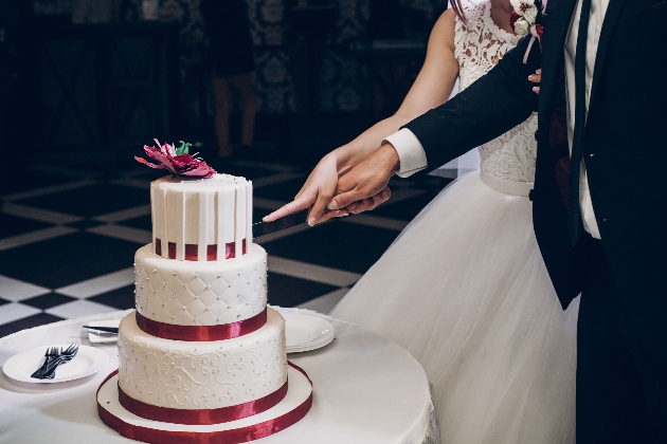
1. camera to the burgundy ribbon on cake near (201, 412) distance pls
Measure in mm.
2082 mm
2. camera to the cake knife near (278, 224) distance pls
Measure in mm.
2372 mm
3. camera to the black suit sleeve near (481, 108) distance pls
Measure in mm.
2560 mm
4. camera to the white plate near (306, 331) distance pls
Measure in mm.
2503 mm
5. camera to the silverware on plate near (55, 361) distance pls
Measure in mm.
2339 mm
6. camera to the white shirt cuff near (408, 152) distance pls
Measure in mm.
2553 mm
